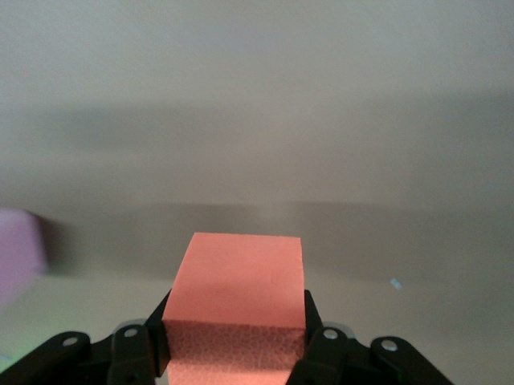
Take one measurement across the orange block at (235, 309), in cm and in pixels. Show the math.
Physical span ≈ 5.4 cm
Opposite edges: (165, 309), (303, 309)
Span in the image = 303 - 165 = 138 px
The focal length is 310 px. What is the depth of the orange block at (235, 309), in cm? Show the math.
Distance = focal length * physical span / span in the image = 310 * 5.4 / 138 = 12.1 cm
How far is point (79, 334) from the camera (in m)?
0.114
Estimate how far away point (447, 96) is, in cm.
21.1
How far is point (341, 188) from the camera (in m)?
0.241
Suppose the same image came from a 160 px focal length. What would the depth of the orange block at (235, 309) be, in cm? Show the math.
Distance = focal length * physical span / span in the image = 160 * 5.4 / 138 = 6.3 cm
